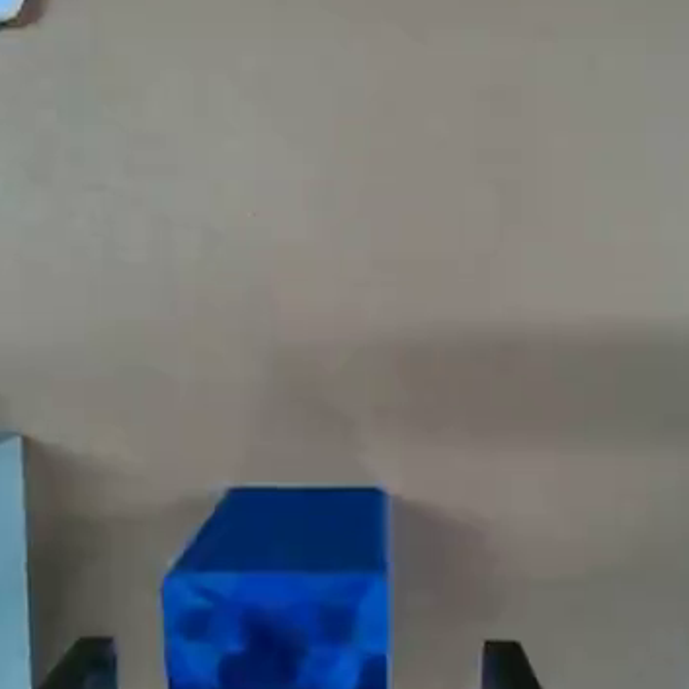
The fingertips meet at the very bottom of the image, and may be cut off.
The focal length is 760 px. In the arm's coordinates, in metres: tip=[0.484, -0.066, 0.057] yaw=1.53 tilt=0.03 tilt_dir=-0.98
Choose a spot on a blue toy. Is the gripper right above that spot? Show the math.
Blue toy: at (276, 645)
Going straight down, the gripper lands at: (303, 662)
Offset right in the picture: about -0.003 m
Offset up in the picture: about 0.009 m
Picture right, in the arm's axes = (cos(yaw), sin(yaw)) = (cos(1.53), sin(1.53)) = (0.041, 0.999)
Picture up, in the arm's axes = (-sin(yaw), cos(yaw)) = (-0.999, 0.041)
Move = offset right * picture right + offset up * picture up = -0.003 * (0.041, 0.999) + 0.009 * (-0.999, 0.041) = (-0.009, -0.003) m
Goal = tip + move = (0.484, -0.066) + (-0.009, -0.003) = (0.475, -0.069) m
Length of the move = sqrt((-0.009)^2 + (-0.003)^2) = 0.009 m
Lined up (within 0.02 m)? 0.009 < 0.02, so yes
